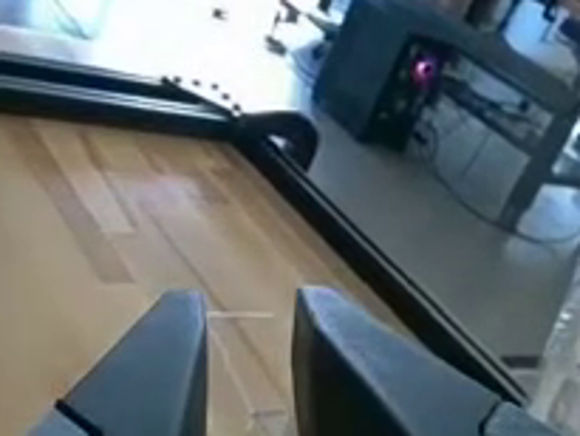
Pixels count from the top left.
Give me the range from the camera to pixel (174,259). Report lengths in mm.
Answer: roughly 561 mm
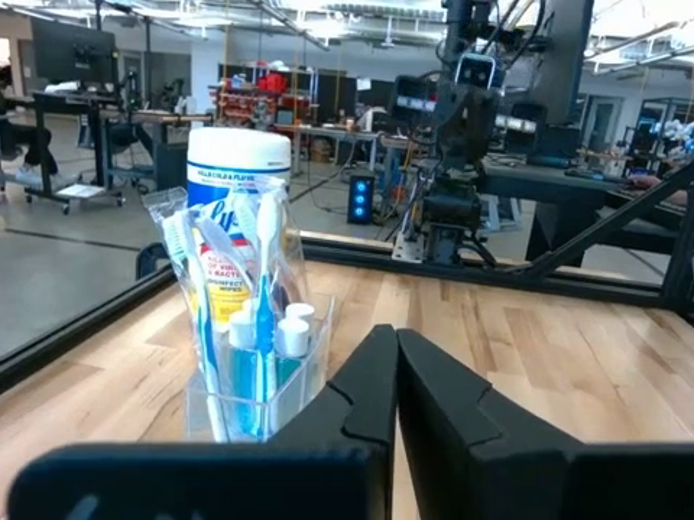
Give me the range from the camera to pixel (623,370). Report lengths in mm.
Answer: roughly 501 mm
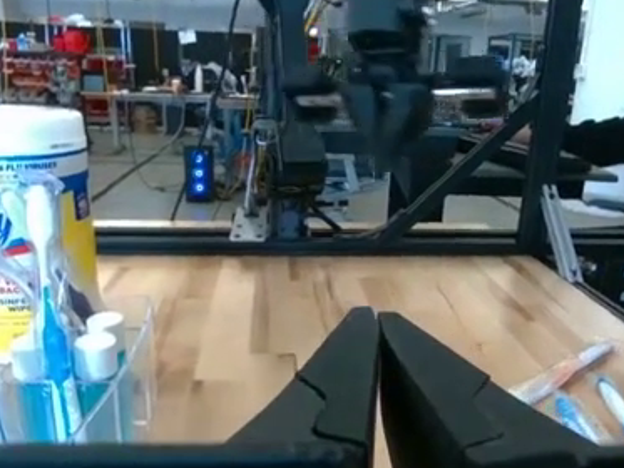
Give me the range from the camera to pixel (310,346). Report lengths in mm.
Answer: roughly 489 mm
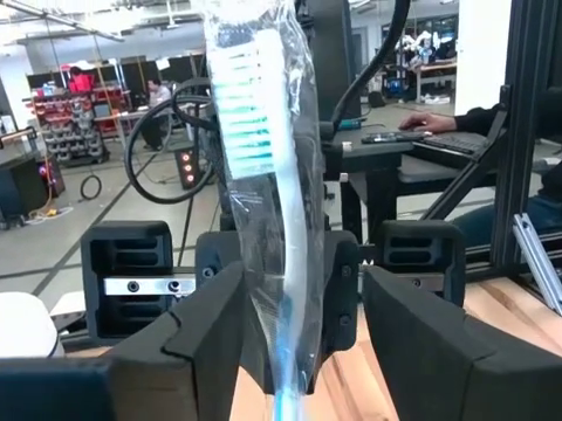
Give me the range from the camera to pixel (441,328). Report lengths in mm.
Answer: roughly 69 mm
